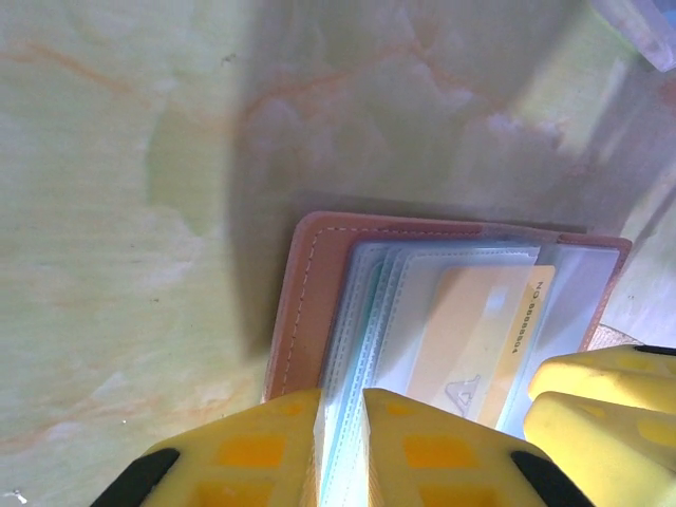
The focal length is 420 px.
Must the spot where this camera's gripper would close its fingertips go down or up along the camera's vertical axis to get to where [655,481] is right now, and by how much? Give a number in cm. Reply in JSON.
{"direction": "down", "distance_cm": 1.8}

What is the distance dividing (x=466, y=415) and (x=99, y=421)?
104 millimetres

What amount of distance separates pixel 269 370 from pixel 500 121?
3.38 inches

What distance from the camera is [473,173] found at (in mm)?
111

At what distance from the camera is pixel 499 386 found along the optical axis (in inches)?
5.43

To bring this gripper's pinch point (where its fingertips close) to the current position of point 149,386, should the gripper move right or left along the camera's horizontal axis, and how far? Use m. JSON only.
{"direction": "left", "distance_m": 0.037}

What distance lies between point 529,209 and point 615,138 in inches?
2.04

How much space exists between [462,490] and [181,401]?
55 mm

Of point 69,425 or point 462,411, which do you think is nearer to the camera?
point 69,425

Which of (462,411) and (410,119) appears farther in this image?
(462,411)

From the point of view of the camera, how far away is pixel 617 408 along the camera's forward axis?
10.8 centimetres

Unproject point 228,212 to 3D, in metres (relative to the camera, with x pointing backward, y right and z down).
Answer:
(-0.075, -0.020, -0.007)

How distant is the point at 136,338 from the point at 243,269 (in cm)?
2.2

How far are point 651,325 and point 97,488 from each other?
330 mm

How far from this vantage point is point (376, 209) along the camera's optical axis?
0.10 meters

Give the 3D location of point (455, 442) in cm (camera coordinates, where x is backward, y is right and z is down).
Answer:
(-6.7, 1.9, 3.1)

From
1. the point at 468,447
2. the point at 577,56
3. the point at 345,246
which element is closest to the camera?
the point at 468,447

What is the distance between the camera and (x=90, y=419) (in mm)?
73

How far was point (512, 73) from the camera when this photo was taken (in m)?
0.11

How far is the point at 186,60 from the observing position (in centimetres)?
6.2

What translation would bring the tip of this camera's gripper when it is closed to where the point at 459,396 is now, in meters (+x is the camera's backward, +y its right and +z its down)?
(-0.030, 0.036, 0.013)

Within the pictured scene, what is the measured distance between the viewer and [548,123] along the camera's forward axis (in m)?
0.12

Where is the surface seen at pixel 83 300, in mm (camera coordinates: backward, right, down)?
(-66, -40, 8)

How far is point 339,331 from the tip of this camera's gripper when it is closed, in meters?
0.01

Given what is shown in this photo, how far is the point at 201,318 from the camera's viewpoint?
79mm

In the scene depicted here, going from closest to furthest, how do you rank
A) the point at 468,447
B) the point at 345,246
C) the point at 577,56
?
the point at 468,447
the point at 345,246
the point at 577,56

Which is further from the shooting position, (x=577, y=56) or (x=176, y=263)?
(x=577, y=56)
